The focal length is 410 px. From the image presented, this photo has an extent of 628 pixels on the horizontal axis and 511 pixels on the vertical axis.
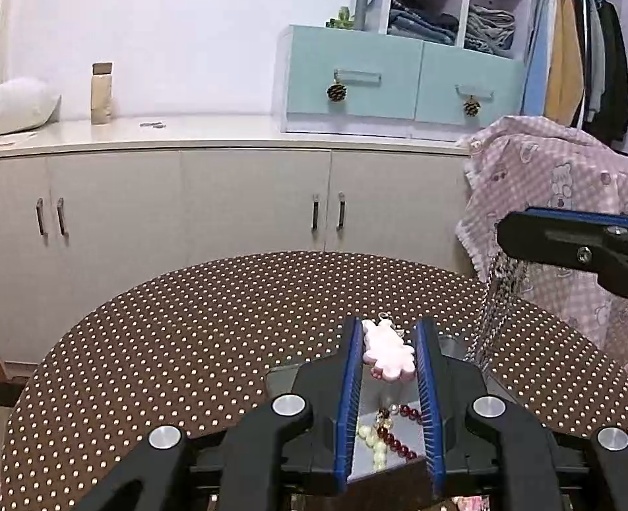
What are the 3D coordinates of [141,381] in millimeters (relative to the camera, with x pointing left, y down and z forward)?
(148, 106, 312)

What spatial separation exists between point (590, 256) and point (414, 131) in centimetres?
108.1

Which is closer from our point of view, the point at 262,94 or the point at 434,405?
the point at 434,405

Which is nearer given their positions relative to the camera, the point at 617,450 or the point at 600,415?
the point at 617,450

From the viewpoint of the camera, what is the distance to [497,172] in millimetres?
1028

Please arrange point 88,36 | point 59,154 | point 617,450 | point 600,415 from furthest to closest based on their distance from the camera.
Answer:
point 88,36 → point 59,154 → point 600,415 → point 617,450

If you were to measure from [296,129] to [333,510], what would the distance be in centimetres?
98.5

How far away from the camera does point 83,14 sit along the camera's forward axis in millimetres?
1066

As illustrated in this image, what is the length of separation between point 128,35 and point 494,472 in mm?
1485

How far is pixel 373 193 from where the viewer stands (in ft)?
3.459

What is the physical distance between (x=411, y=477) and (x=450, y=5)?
126.3cm

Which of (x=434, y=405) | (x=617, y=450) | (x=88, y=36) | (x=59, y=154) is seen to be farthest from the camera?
(x=88, y=36)

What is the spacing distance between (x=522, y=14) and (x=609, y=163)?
23.76 inches

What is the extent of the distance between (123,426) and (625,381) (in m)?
0.446

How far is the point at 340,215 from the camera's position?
3.489 feet

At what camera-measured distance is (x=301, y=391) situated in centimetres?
8.9

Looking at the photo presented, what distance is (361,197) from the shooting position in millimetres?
1055

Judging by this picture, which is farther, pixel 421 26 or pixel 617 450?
pixel 421 26

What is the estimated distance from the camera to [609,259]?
9.5 cm

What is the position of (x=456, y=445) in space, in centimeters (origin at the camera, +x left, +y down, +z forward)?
(-2.6, 3.8, 7.0)

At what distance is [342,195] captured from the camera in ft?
3.413

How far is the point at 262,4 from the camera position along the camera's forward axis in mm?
1172

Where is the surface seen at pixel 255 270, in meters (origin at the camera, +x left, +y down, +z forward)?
(0.072, 0.018, 0.500)
